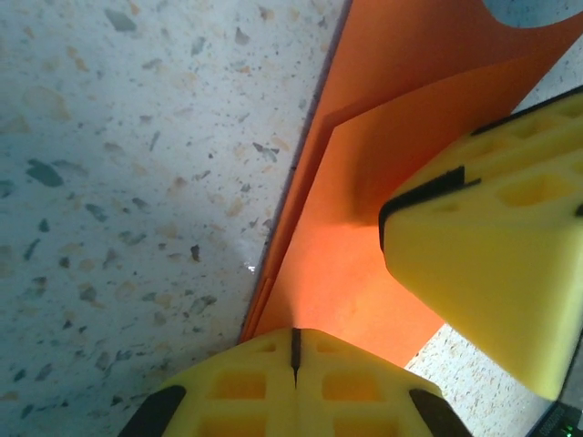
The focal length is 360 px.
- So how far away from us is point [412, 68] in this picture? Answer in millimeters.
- 91 mm
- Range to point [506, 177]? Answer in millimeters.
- 70 mm
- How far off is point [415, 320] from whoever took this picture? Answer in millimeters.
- 130 mm
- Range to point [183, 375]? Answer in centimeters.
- 6.8 cm
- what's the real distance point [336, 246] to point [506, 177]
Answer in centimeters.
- 4.2 cm
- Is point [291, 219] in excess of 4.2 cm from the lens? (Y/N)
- Y
